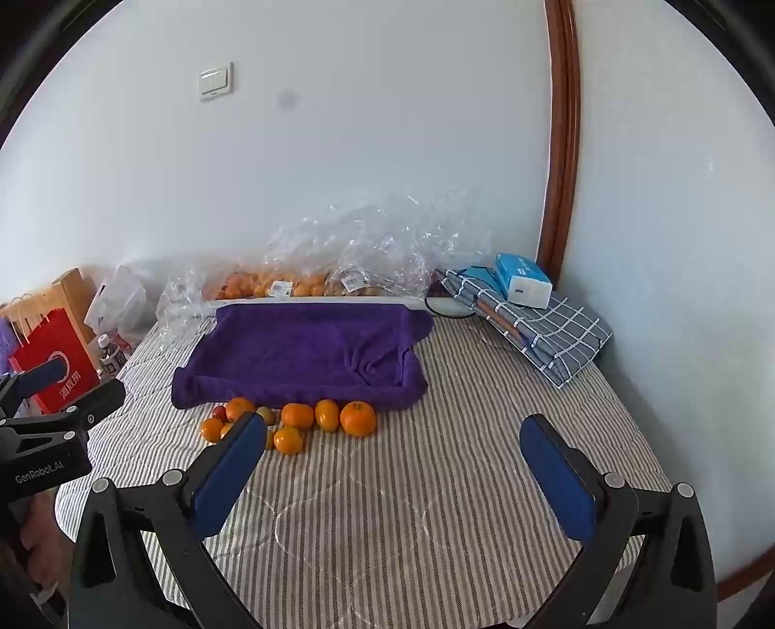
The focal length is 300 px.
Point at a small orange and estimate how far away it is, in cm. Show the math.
Position in the image: (359, 418)
Edge pixels: (340, 419), (376, 419)
Size in pixels = 376 − 340 = 36 px
Real size ≈ 4.2 cm
Distance = focal length × real size ÷ size in pixels = 300 × 4.2 ÷ 36 = 35.0 cm
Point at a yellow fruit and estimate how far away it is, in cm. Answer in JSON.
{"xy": [289, 442], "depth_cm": 30.5}
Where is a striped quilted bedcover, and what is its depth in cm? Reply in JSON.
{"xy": [426, 523], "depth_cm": 25.1}
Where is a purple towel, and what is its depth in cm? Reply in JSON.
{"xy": [275, 354], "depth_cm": 45.3}
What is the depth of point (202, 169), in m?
0.52
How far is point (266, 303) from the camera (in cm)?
52.2
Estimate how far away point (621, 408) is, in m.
0.36
